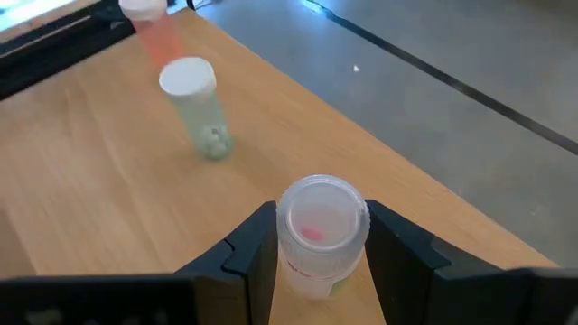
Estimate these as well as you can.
Check whether the width of the white cap at (187, 79) is under 0.04 m.
Yes

Tell me the distance between the camera and the white cap at (187, 79). Give it in m. Tell me briefly.
Looks like 0.137 m.

